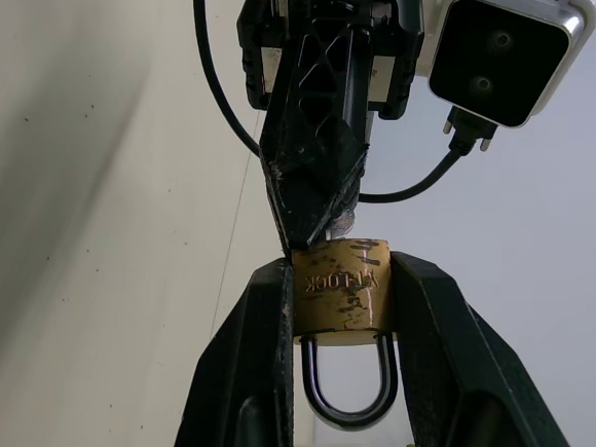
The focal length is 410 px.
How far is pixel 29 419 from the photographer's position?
18.1 centimetres

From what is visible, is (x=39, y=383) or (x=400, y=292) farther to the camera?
(x=39, y=383)

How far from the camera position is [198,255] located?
35.5 cm

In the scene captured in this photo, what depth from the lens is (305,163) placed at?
0.098 m

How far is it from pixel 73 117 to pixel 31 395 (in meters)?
0.150

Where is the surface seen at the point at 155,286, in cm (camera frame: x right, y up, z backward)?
(-10.2, -4.5, -28.9)

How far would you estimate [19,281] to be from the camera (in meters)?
0.187

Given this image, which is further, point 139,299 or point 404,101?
point 139,299

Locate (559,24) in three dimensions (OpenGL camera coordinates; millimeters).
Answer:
(81, 62, -125)

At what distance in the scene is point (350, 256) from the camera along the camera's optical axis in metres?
0.090

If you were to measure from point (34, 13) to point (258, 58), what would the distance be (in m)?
0.163

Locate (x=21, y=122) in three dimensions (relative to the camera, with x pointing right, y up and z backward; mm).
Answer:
(-137, 50, -200)

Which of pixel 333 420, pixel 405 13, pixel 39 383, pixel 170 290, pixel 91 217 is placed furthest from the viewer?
pixel 170 290

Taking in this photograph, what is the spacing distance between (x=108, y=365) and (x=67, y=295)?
0.165ft

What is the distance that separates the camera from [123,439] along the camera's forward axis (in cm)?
23.6

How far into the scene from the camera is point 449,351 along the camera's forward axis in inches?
2.48

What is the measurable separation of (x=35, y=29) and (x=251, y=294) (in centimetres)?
22.3

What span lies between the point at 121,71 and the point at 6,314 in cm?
17.8

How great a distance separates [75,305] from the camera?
8.53 inches

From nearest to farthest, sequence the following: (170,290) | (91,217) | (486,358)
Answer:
1. (486,358)
2. (91,217)
3. (170,290)

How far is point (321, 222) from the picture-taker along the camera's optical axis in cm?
9.7

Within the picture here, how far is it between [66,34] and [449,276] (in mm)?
258

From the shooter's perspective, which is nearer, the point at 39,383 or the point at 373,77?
the point at 373,77
